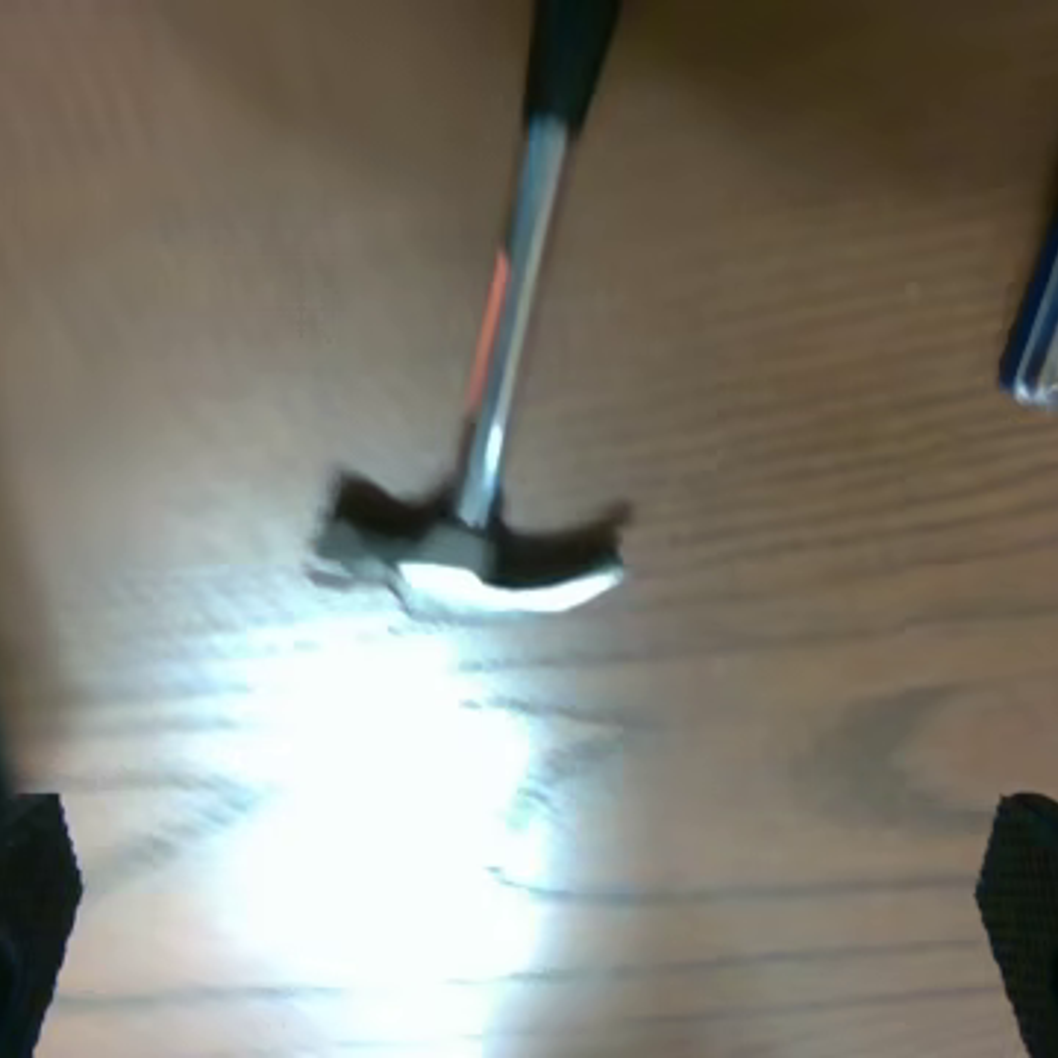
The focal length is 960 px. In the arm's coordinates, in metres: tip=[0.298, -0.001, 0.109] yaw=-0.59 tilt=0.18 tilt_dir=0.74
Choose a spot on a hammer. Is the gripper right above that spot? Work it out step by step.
Hammer: pixel (433, 548)
Going straight down, the gripper lands at: (499, 541)
Gap right in the picture: about -0.015 m
Gap up in the picture: about -0.001 m
Picture right, in the arm's axes = (cos(yaw), sin(yaw)) = (cos(-0.59), sin(-0.59)) = (0.831, -0.556)
Picture up, in the arm's axes = (-sin(yaw), cos(yaw)) = (0.556, 0.831)
Move = gap right * picture right + gap up * picture up = -0.015 * (0.831, -0.556) + (-0.001) * (0.556, 0.831) = (-0.013, 0.008) m
Target = tip + move = (0.298, -0.001) + (-0.013, 0.008) = (0.285, 0.007) m
Distance to move = sqrt((-0.013)^2 + 0.008^2) = 0.015 m
Lined up (within 0.02 m)? 0.015 < 0.02, so yes
